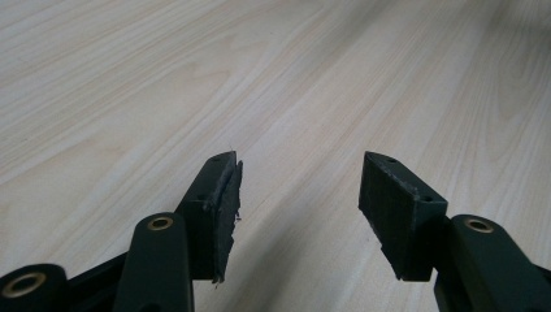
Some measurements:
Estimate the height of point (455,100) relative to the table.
Its height is 0.0 centimeters.

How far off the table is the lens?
It's 13.8 centimeters up.

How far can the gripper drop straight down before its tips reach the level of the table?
I'd estimate 3.7 centimeters.

